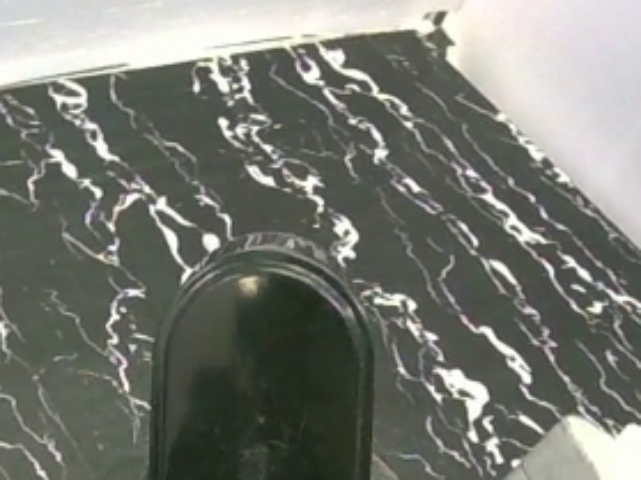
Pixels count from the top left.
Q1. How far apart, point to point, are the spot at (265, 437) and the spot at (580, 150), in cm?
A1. 77.5 cm

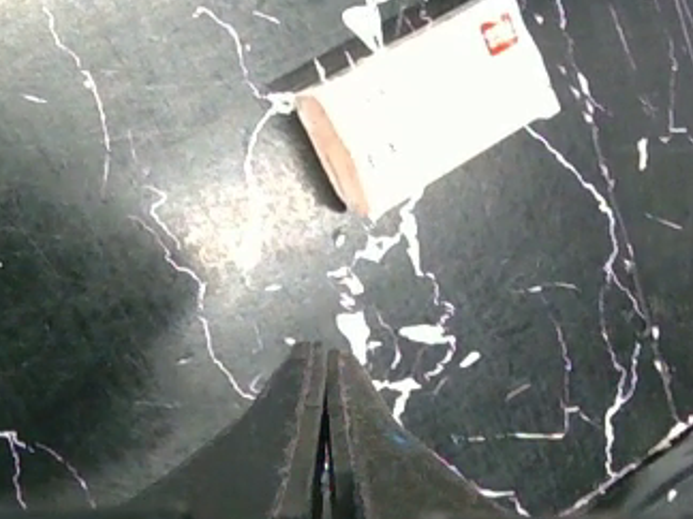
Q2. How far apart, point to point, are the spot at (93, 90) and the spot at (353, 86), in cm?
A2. 5.6 cm

